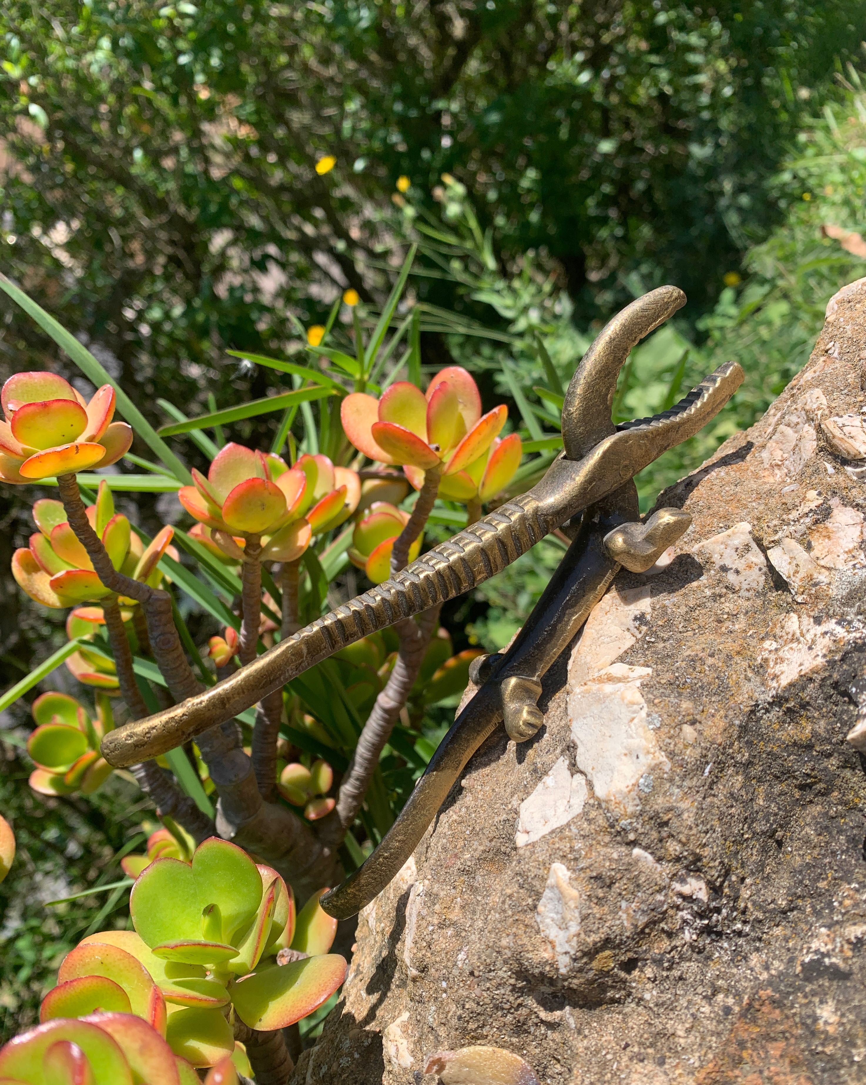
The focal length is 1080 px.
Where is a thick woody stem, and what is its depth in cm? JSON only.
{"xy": [394, 684], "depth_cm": 38.4}
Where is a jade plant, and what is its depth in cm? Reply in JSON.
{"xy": [204, 954], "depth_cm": 28.6}
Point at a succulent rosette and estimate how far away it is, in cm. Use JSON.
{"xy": [269, 501], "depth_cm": 32.7}
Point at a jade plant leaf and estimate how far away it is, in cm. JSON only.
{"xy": [288, 991], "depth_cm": 29.8}
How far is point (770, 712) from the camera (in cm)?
29.4
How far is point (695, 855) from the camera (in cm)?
28.5
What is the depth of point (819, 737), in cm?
29.3
